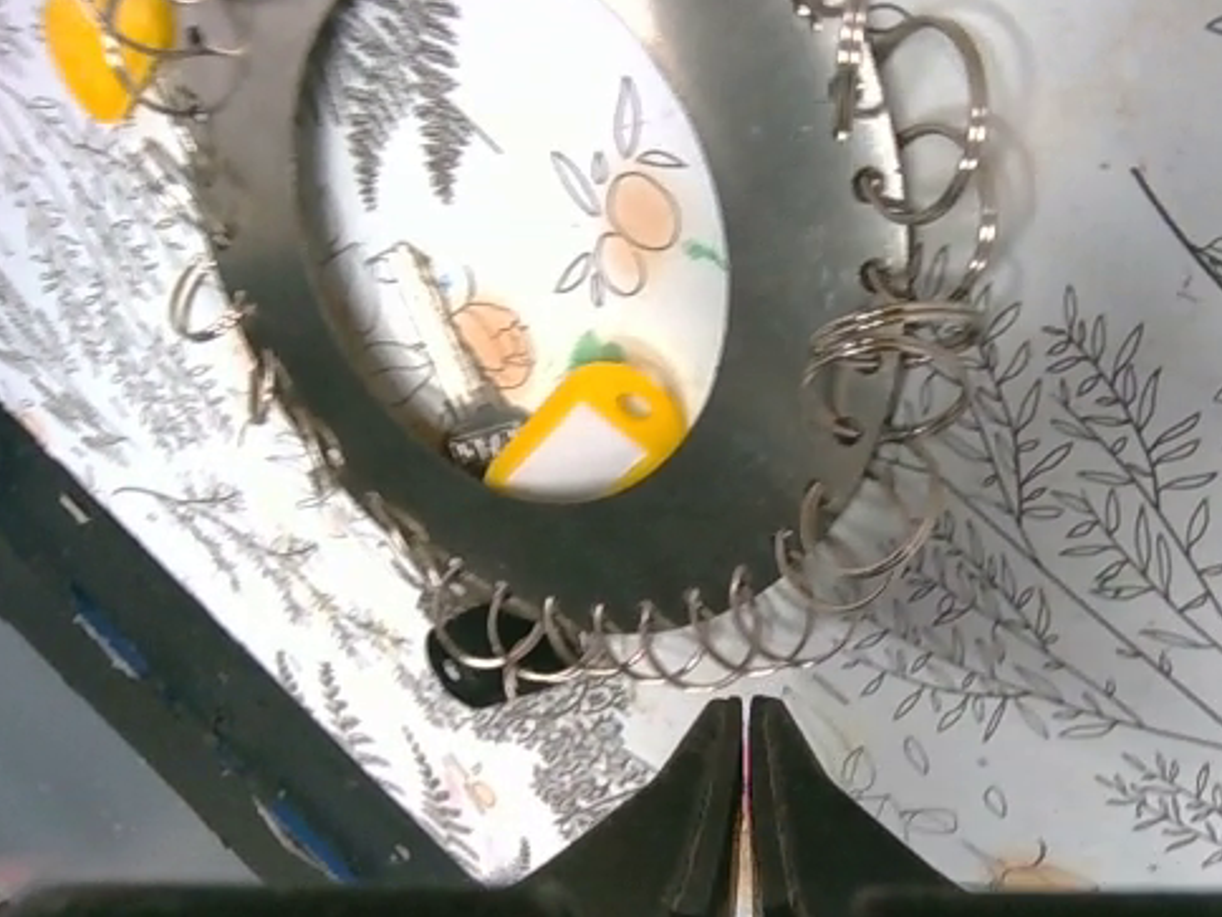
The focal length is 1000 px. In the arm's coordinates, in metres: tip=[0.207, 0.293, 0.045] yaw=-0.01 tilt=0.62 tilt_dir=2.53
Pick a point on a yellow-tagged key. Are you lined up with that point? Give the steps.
Yellow-tagged key: at (604, 433)
Spot straight below the gripper: (829, 628)
Error right in the picture ≈ -0.041 m
Error up in the picture ≈ 0.029 m
Picture right, in the arm's axes = (cos(yaw), sin(yaw)) = (cos(-0.01), sin(-0.01)) = (1.000, -0.010)
Picture up, in the arm's axes = (-sin(yaw), cos(yaw)) = (0.010, 1.000)
Move = error right × picture right + error up × picture up = -0.041 × (1.000, -0.010) + 0.029 × (0.010, 1.000) = (-0.041, 0.029) m
Goal = tip + move = (0.207, 0.293) + (-0.041, 0.029) = (0.166, 0.322) m
Distance to move = √((-0.041)² + 0.029²) = 0.050 m
Lined up (within 0.02 m)? 0.050 ≥ 0.02, so no
